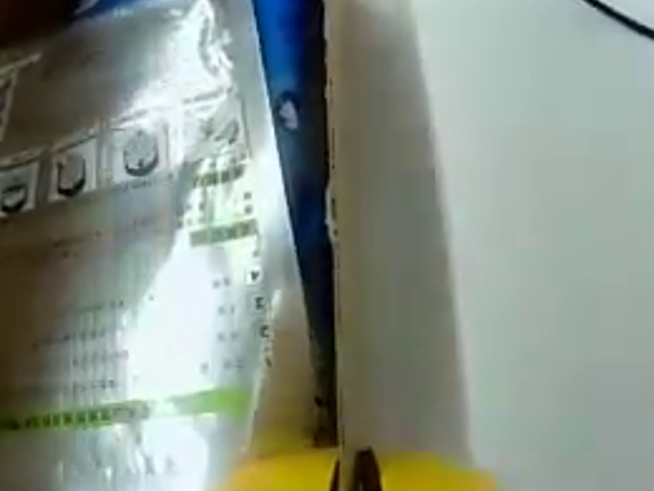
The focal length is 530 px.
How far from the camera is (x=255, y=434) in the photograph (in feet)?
0.349

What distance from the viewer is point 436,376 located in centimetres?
16.6

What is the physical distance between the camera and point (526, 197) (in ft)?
0.598

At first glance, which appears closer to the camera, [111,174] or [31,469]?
[31,469]

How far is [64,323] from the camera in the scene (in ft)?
0.384

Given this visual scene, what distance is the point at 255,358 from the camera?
112 millimetres

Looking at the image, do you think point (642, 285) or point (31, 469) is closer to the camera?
point (31, 469)

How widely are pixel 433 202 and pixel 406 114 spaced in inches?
1.56

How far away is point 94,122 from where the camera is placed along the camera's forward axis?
0.464 feet

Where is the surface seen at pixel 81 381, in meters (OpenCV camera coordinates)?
(-0.057, 0.032, 0.111)

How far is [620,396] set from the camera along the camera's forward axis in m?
0.152

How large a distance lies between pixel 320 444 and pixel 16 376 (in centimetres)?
7.7

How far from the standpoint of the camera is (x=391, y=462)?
9.9 cm

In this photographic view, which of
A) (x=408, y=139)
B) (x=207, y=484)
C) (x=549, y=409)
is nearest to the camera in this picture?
(x=207, y=484)

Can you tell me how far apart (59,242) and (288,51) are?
8.5 centimetres

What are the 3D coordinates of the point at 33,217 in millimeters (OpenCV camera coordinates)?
(-81, -7, 131)

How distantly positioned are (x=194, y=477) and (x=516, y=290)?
0.119 metres

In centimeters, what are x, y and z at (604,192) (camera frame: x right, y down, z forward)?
(10.3, -1.9, 17.8)

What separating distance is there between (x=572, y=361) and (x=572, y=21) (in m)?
0.151

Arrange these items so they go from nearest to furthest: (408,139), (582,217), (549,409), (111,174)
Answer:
(111,174) → (549,409) → (582,217) → (408,139)

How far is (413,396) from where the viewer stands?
0.165 meters

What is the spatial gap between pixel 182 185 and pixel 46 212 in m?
0.041

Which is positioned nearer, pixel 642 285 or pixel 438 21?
pixel 642 285
